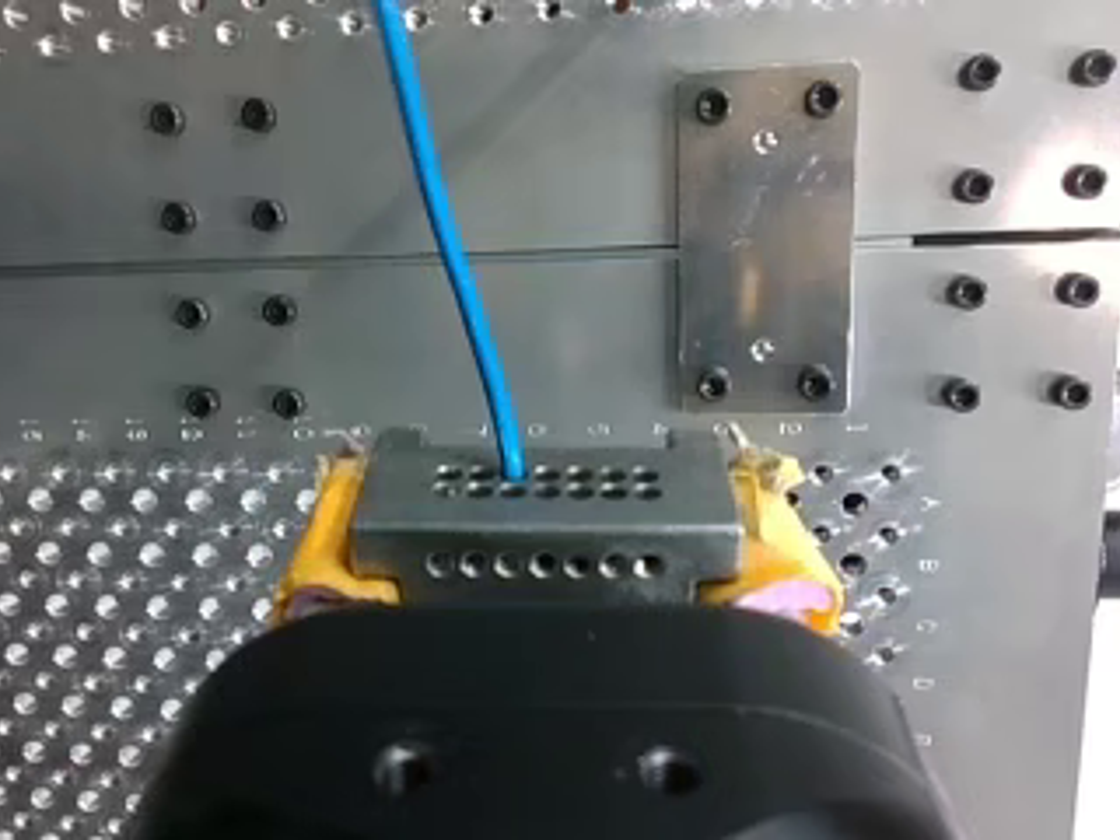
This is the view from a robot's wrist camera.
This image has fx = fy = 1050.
How wide is the bolted metal plate, for grasping purposes? (Unit: inches)
2.1
Estimate the physical length of the bolted metal plate from the picture. (Unit: inches)
4.2
In this picture, how far from the camera is the bolted metal plate? (Unit: inches)
13.1
